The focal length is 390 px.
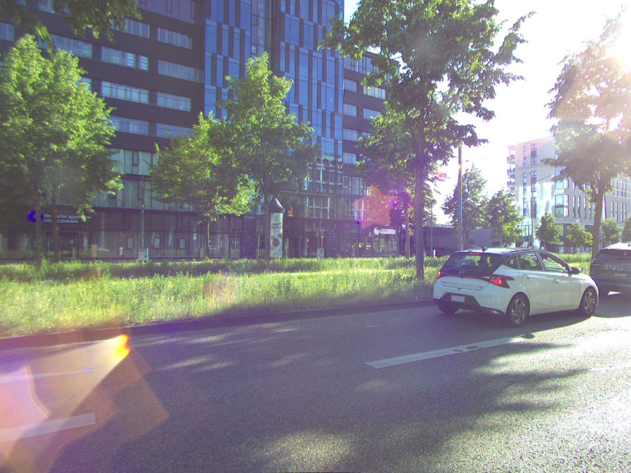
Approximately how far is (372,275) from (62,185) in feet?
74.7

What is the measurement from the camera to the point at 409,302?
360 inches

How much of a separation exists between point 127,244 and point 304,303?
123 ft

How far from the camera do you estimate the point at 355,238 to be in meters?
55.1

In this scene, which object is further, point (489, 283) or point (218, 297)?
point (218, 297)

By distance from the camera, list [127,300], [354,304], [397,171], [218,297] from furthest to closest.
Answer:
[397,171]
[354,304]
[218,297]
[127,300]

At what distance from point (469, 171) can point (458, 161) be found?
61.1 feet

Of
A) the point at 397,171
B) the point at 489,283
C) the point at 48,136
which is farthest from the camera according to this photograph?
the point at 397,171

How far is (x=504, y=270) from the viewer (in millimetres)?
7194

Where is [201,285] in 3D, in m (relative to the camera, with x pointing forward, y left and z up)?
(8.37, 2.46, -1.02)

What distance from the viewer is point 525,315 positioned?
26.1 ft

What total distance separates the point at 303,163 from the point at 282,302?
15124 millimetres

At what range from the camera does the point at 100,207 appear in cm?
3877

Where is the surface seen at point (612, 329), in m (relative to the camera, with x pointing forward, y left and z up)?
(6.86, -5.29, -1.59)

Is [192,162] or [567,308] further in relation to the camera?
[192,162]

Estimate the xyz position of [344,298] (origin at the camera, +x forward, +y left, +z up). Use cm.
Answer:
(858, -64, -131)

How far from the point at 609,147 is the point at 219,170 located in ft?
55.4

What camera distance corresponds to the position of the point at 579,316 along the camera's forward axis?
798 centimetres

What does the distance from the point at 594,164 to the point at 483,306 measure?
1101 centimetres

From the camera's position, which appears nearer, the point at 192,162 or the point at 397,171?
the point at 397,171

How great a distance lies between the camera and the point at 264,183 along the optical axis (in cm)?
2061

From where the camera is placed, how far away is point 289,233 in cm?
4859

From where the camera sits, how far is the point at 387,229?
2231 inches
